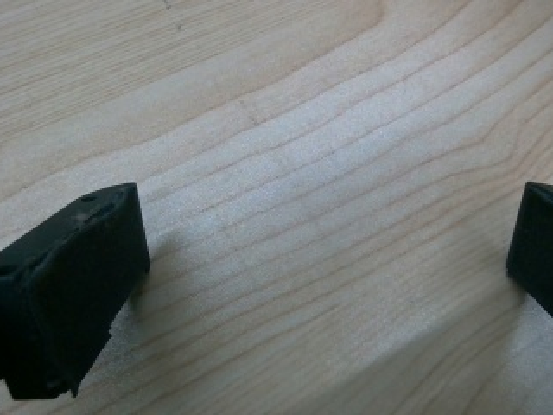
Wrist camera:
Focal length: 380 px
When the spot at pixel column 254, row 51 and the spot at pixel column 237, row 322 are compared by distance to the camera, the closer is the spot at pixel column 237, row 322.
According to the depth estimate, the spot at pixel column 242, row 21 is 12.9 centimeters from the camera.
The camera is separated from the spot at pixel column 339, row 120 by 11.2 centimeters.
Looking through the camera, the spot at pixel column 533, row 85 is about 11.3 centimeters away.
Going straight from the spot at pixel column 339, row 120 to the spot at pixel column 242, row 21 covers 5.1 centimeters.
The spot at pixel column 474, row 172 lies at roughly 10.3 centimeters from the camera.
